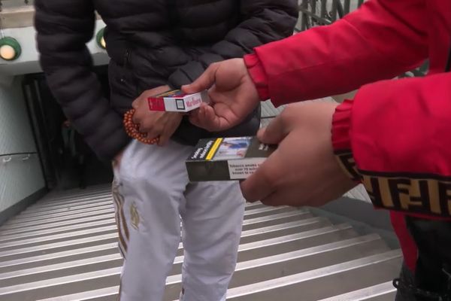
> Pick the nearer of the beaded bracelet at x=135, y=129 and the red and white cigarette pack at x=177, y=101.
the red and white cigarette pack
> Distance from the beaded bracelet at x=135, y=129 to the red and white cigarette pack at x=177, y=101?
About 13.9 centimetres apart.
